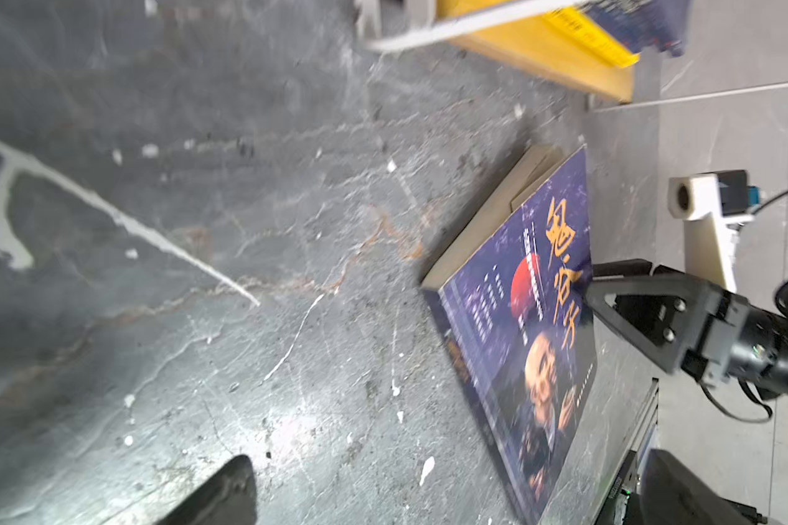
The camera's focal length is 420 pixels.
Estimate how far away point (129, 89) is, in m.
0.104
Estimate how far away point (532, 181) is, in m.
0.261
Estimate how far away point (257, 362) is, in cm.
13.6
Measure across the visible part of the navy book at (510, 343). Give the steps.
Actual span ~ 21.6 cm
Edges: (502, 183), (520, 518)
Apparent span = sqrt((520 - 502)**2 + (518 - 183)**2) = 335 px
